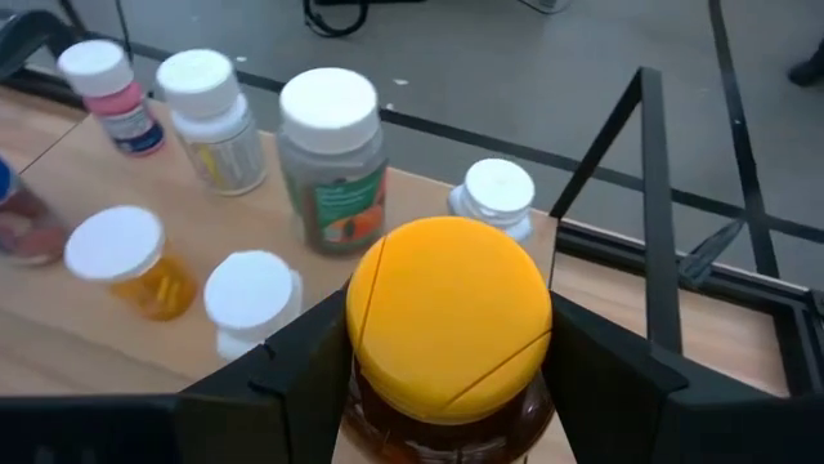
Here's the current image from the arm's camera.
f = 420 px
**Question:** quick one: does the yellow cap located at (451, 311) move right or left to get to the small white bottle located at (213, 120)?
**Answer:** left

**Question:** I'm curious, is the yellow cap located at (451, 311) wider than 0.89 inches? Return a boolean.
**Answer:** True

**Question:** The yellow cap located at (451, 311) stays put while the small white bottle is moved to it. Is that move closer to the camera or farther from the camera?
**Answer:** closer

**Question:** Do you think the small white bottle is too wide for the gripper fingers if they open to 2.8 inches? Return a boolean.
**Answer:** False

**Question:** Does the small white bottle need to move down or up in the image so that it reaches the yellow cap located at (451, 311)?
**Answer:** down

